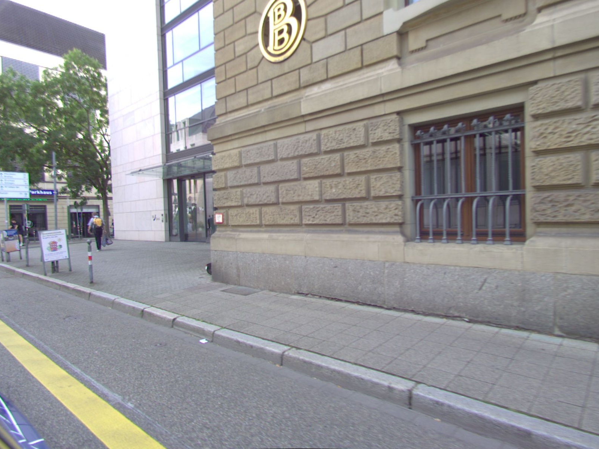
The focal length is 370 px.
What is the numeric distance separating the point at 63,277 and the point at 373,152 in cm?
915

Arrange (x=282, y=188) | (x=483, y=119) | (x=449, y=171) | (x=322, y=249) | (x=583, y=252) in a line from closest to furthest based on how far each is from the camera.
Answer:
1. (x=583, y=252)
2. (x=483, y=119)
3. (x=449, y=171)
4. (x=322, y=249)
5. (x=282, y=188)

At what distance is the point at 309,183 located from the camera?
6.31 meters

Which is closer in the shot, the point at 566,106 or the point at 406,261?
the point at 566,106

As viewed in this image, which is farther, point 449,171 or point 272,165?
point 272,165

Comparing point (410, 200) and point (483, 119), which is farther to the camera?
point (410, 200)

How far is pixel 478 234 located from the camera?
485 cm

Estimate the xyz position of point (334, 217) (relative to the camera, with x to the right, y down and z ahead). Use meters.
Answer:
(0.56, -0.11, 5.99)

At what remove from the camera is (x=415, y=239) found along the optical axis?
5.23 m

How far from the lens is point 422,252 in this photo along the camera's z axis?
16.3 feet

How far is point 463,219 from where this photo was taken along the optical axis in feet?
16.5

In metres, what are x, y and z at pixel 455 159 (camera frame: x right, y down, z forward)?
(2.08, -0.85, 4.96)

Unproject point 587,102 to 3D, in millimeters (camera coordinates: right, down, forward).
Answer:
(2959, -1219, 3811)

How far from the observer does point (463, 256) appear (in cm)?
461

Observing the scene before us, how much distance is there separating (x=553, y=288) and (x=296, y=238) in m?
3.79

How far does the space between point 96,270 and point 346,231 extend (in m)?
8.34

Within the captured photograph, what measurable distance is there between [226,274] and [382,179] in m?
4.03

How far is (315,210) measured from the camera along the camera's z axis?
6.26 m

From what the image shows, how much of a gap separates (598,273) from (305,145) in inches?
169

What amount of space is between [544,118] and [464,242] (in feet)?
5.28

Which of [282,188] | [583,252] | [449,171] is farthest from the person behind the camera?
[282,188]

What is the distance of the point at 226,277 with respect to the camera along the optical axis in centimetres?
789

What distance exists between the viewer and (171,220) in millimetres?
20622
